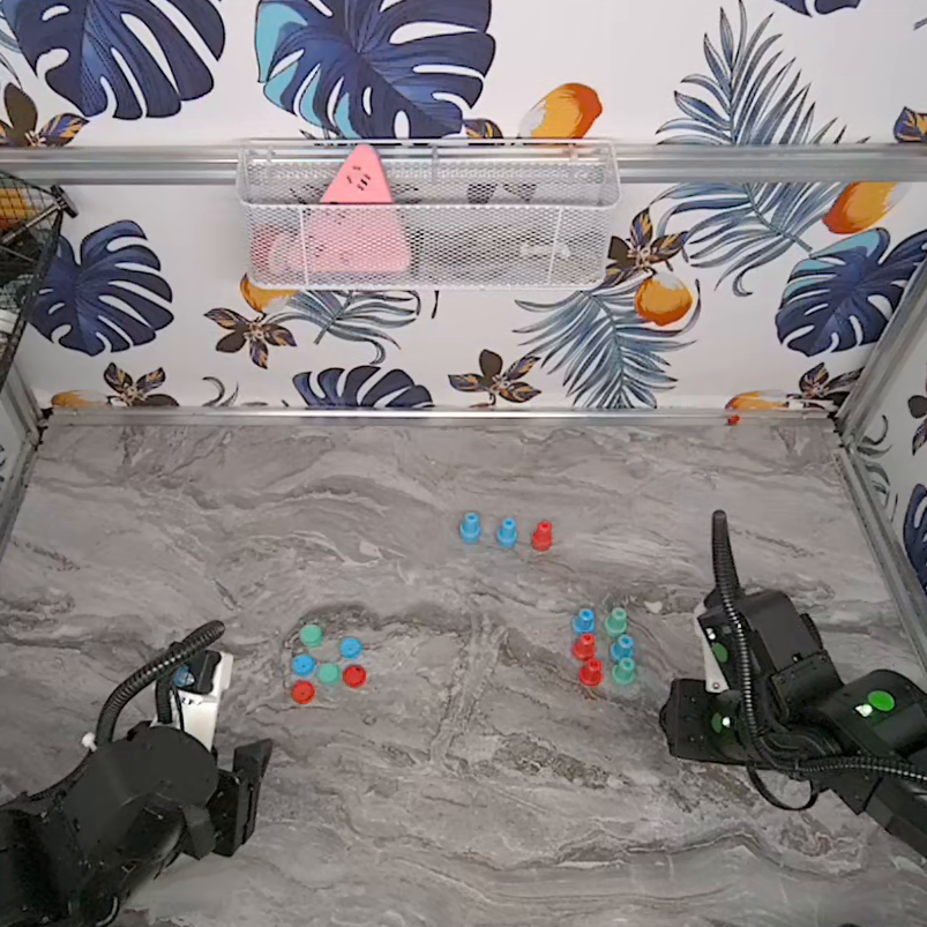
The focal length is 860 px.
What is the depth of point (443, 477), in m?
1.169
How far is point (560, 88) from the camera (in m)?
0.905
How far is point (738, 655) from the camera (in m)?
0.621
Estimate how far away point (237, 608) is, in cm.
103.6
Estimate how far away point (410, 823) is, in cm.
88.1
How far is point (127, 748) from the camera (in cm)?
49.7
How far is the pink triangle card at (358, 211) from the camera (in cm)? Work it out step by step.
Physical span ≈ 13.2 cm
Endpoints: (358, 147), (358, 275)
Span in the image = 275 - 147 = 128 px
Distance from the camera = focal length · physical span / span in the image = 860 · 13.2 / 128 = 88.7 cm
